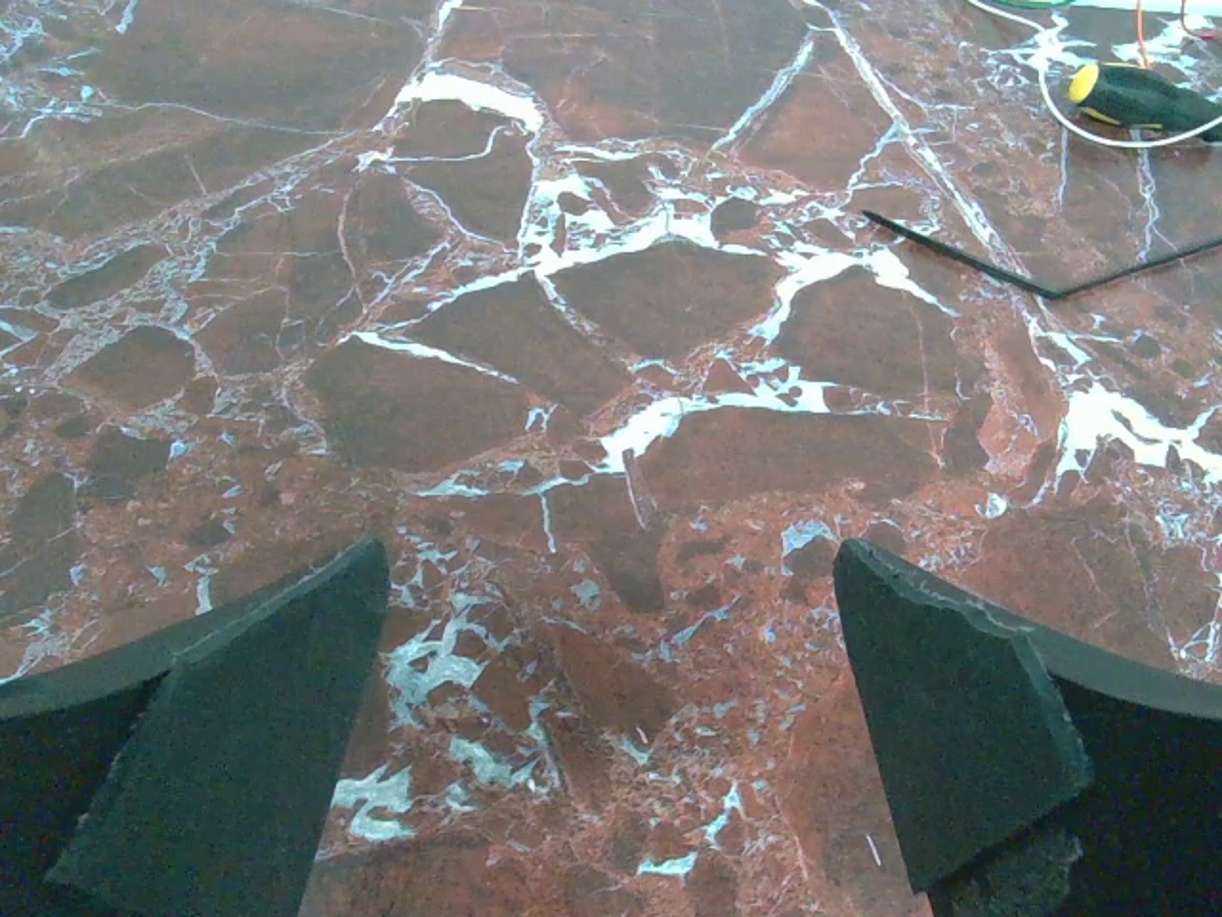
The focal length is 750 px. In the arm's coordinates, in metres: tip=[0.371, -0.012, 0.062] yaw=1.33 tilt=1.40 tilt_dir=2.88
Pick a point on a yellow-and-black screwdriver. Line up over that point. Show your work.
Yellow-and-black screwdriver: at (1117, 94)
Going straight down, the gripper lands at: (562, 647)
Error right in the picture ≈ 0.256 m
Error up in the picture ≈ 0.269 m
Picture right, in the arm's axes = (cos(yaw), sin(yaw)) = (cos(1.33), sin(1.33)) = (0.238, 0.971)
Picture up, in the arm's axes = (-sin(yaw), cos(yaw)) = (-0.971, 0.238)
Move = error right × picture right + error up × picture up = 0.256 × (0.238, 0.971) + 0.269 × (-0.971, 0.238) = (-0.200, 0.313) m
Target = tip + move = (0.371, -0.012) + (-0.200, 0.313) = (0.171, 0.301) m
Distance to move = √((-0.200)² + 0.313²) = 0.371 m
Lined up to begin with (within 0.02 m)? 0.371 ≥ 0.02, so no
